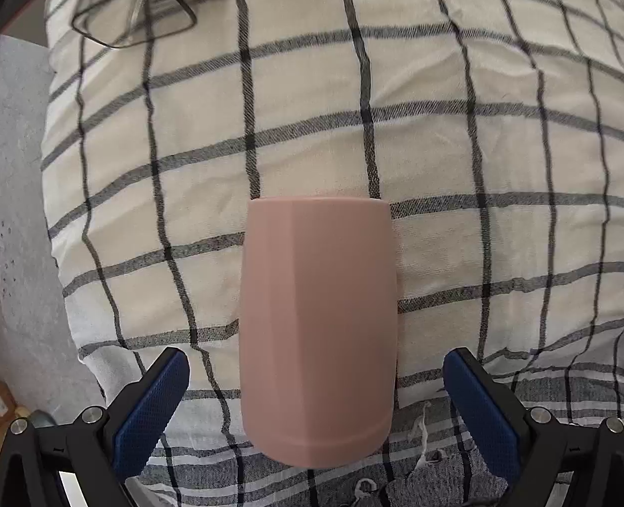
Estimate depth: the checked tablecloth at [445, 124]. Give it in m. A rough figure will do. 0.14 m
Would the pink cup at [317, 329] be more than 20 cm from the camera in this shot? no
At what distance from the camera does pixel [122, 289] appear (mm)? 173 mm
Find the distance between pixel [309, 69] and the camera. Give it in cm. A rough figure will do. 14 cm
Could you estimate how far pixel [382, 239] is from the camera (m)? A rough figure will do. 0.11 m
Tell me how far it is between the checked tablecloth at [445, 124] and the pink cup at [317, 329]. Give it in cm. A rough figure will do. 12 cm
